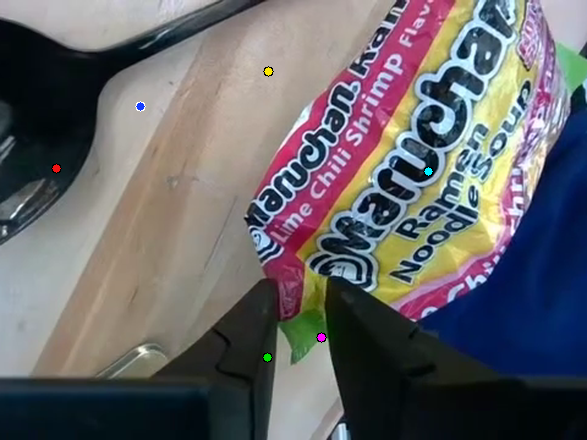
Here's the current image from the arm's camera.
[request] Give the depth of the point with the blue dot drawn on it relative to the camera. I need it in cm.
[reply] 10 centimetres
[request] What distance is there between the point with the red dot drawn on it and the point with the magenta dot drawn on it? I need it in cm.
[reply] 8 centimetres
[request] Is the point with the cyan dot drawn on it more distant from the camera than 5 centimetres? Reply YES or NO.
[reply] YES
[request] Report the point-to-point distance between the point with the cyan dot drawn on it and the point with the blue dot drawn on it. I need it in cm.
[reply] 7 centimetres
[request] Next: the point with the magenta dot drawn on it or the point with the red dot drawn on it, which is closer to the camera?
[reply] the point with the red dot drawn on it
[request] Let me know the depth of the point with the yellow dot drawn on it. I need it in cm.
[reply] 12 centimetres
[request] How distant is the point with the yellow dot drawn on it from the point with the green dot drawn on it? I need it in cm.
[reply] 8 centimetres
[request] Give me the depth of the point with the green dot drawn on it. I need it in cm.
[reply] 7 centimetres
